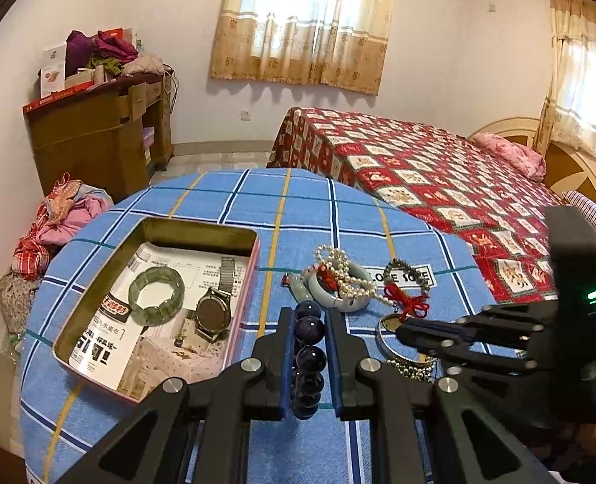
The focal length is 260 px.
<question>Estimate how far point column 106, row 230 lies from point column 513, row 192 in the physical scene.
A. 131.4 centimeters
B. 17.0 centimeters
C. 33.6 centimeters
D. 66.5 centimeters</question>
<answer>A</answer>
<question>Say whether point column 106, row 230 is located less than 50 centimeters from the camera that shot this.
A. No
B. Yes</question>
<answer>B</answer>
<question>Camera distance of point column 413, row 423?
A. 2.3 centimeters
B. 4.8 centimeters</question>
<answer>B</answer>
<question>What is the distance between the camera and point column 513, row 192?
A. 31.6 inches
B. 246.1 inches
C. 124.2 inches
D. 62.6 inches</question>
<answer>A</answer>
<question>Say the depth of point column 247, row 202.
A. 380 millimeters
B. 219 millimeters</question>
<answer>A</answer>
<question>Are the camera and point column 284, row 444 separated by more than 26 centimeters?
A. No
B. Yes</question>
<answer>A</answer>
